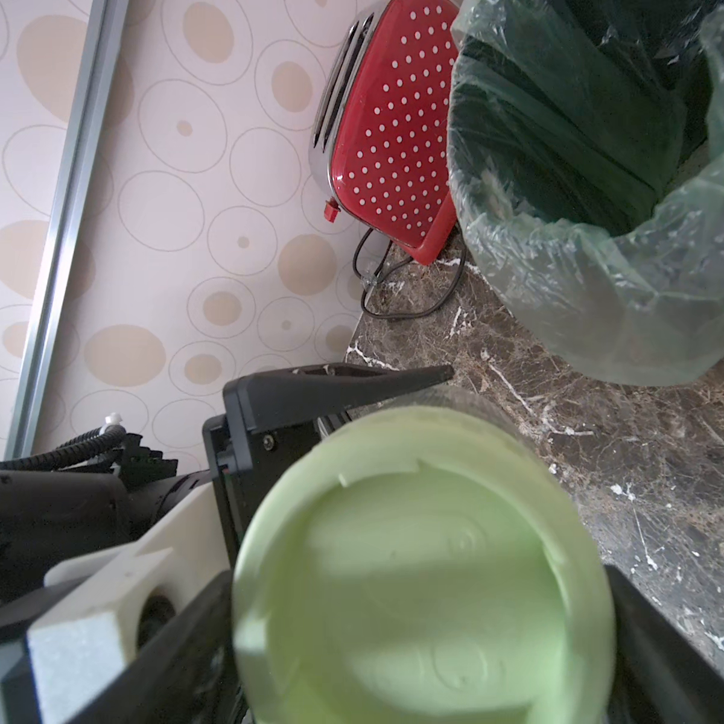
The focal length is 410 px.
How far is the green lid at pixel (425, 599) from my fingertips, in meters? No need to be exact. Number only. 0.02
